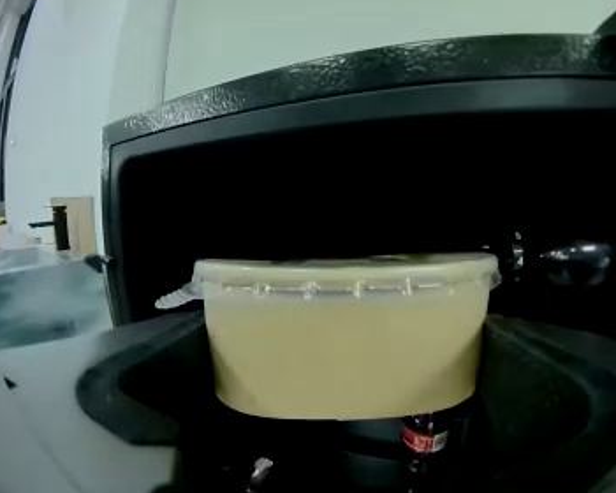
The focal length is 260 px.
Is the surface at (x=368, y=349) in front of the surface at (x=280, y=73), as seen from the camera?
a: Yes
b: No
a
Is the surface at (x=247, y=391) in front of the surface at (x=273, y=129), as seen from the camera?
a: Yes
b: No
a
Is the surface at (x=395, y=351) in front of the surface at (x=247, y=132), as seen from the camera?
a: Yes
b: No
a
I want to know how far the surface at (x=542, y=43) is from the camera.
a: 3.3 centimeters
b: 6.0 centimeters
b
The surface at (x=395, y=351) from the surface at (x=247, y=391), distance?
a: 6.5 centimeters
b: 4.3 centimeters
b
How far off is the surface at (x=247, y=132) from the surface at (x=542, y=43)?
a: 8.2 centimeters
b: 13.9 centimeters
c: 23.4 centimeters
b
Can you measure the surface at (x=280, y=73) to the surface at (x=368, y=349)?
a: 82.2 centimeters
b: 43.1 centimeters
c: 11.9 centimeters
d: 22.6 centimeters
c
